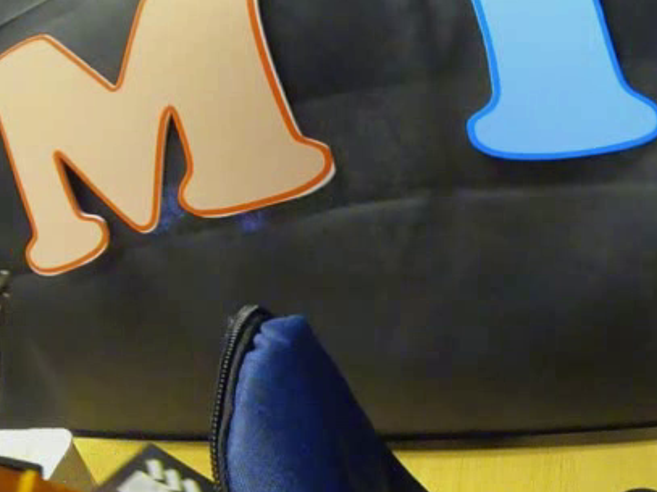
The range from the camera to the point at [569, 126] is 37.3 centimetres.
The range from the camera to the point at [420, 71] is 39.4 centimetres.
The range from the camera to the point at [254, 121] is 43.9 centimetres.
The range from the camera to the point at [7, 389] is 72.0 centimetres.
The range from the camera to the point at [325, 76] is 41.4 centimetres.
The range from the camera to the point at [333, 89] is 41.5 centimetres.
